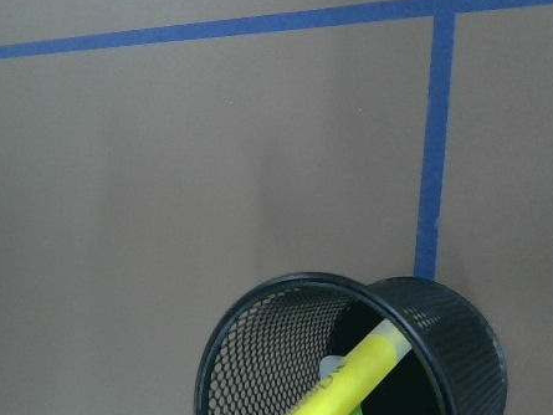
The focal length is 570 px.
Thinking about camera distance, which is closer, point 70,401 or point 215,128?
point 215,128

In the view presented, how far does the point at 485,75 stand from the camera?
9.86 inches

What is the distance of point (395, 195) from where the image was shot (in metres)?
0.27

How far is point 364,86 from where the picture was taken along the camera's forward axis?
28.0 cm

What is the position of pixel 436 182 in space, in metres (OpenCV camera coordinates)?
(0.073, -0.012, 0.258)

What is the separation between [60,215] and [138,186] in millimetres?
72

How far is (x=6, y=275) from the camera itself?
412 mm

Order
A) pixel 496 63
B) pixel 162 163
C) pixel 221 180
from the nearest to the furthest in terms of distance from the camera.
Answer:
pixel 496 63, pixel 221 180, pixel 162 163

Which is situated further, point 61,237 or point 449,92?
point 61,237

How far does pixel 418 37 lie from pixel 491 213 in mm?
90

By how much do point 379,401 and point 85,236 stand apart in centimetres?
21.5

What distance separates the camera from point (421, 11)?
268 mm

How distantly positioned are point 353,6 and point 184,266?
0.555ft

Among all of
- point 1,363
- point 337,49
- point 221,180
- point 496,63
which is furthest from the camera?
point 1,363

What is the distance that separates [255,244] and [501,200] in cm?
12.7

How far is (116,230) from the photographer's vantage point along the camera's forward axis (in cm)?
36.0

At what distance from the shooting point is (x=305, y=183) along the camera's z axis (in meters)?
0.29

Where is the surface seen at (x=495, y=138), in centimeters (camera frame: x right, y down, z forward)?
(9.5, -3.0, 24.6)

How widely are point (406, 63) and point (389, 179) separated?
56 millimetres

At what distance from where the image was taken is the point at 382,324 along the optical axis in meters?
0.23

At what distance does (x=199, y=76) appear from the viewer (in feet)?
1.10

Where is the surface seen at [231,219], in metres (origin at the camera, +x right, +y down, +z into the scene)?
(-0.024, 0.006, 0.316)

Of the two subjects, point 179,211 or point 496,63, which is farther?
point 179,211
